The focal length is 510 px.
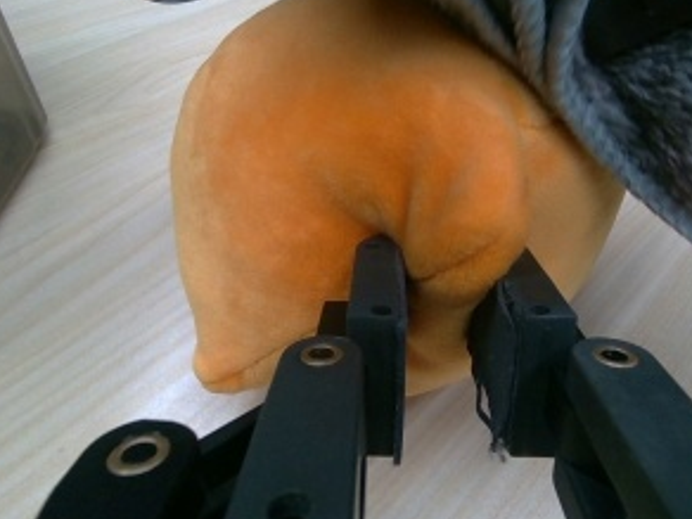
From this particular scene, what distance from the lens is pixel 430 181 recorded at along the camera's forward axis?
86mm

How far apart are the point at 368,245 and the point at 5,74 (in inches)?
7.60

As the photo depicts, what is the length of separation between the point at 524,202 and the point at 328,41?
45mm

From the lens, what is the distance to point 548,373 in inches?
3.01

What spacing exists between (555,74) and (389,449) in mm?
72

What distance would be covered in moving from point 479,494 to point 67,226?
18.6 centimetres

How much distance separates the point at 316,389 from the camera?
6.4 cm

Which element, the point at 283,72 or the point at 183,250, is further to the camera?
the point at 183,250

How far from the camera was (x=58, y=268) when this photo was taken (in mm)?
205

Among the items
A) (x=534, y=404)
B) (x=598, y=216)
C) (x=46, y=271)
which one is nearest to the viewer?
(x=534, y=404)

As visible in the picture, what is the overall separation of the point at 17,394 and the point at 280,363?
0.147 m

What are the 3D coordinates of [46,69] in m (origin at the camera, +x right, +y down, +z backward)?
(-0.155, -0.099, -0.277)

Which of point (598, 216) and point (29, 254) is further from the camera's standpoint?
point (29, 254)

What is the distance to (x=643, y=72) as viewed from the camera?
8.3 cm

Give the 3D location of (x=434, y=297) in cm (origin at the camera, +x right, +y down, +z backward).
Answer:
(1.6, 0.7, -9.3)

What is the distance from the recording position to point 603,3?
0.079 m

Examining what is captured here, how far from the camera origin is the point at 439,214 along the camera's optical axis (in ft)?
0.283

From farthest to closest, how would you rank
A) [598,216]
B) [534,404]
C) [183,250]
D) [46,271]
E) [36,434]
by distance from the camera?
[46,271]
[36,434]
[183,250]
[598,216]
[534,404]

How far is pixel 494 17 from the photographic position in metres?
0.092

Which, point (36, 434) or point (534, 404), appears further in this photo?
point (36, 434)

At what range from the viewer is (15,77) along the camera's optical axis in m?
0.217

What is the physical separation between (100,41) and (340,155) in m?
0.262

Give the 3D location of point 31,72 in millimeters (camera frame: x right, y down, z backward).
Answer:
(-161, -97, -275)
